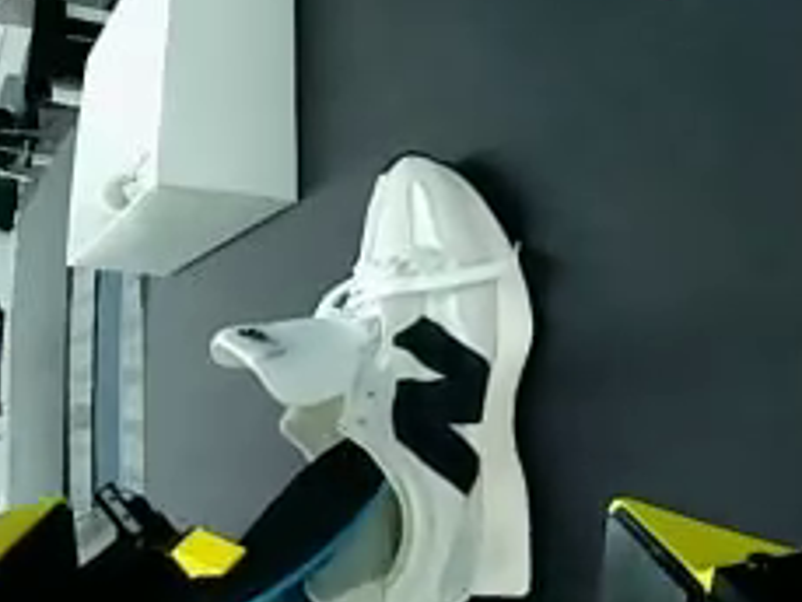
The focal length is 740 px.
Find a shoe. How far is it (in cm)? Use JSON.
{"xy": [404, 365], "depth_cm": 39.9}
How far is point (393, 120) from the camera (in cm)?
57.1
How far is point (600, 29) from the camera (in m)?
0.399
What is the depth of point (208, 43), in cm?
66.7
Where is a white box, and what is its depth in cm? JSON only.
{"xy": [187, 152], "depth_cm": 63.3}
